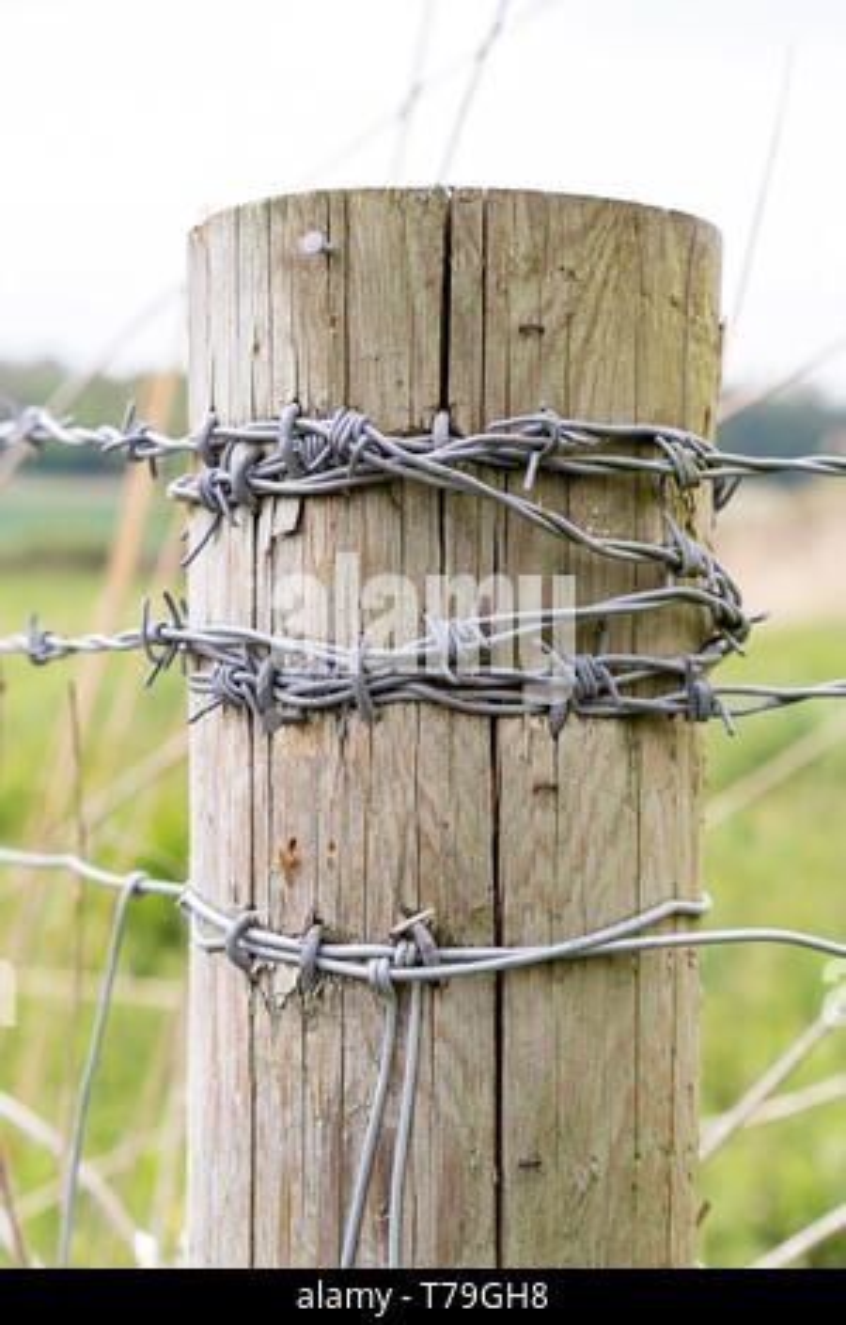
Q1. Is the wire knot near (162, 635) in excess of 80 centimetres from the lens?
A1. nope

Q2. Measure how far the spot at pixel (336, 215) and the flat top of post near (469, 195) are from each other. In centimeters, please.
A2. My estimate is 3 centimetres.

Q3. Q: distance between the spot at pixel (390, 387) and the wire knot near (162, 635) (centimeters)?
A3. Around 9 centimetres.

